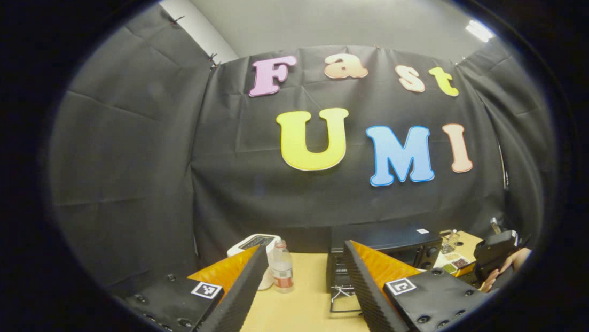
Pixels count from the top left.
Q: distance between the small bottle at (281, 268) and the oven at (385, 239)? 32.6 cm
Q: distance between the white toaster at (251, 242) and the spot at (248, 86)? 95.3 cm
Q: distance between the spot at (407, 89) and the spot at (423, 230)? 87.7 cm
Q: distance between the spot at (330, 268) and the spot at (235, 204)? 58.3 cm
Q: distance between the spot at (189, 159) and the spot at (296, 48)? 108.4 cm
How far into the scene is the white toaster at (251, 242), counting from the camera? 53.9 cm
